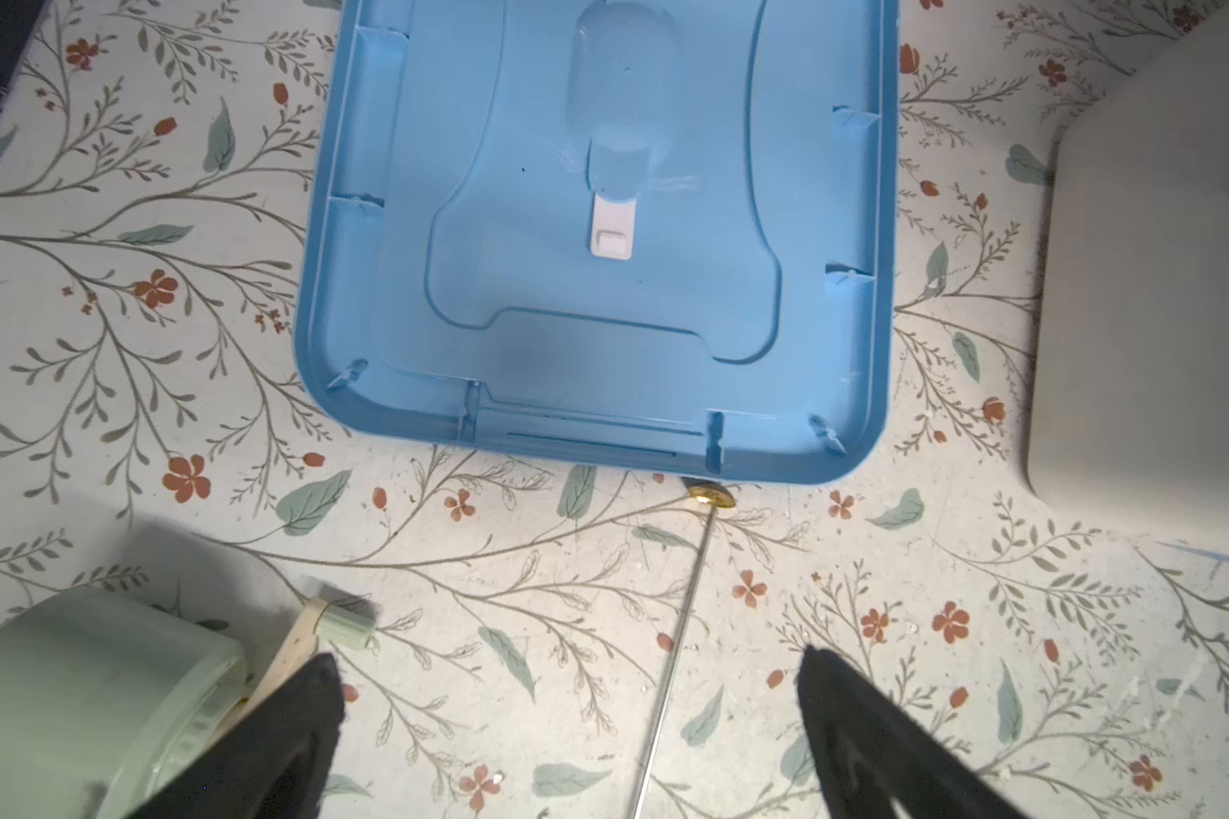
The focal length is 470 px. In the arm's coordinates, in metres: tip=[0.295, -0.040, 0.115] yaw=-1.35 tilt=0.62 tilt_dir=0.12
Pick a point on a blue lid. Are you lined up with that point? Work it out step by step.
Blue lid: pixel (550, 134)
Spot straight below the gripper: (548, 580)
Offset right in the picture ≈ -0.001 m
Offset up in the picture ≈ 0.184 m
Picture right, in the arm's axes = (cos(yaw), sin(yaw)) = (cos(-1.35), sin(-1.35)) = (0.219, -0.976)
Picture up, in the arm's axes = (-sin(yaw), cos(yaw)) = (0.976, 0.219)
Move = offset right * picture right + offset up * picture up = -0.001 * (0.219, -0.976) + 0.184 * (0.976, 0.219) = (0.179, 0.041) m
Goal = tip + move = (0.295, -0.040) + (0.179, 0.041) = (0.474, 0.001) m
Length of the move = sqrt(0.179^2 + 0.041^2) = 0.184 m
Lined up (within 0.02 m)? 0.184 >= 0.02, so no
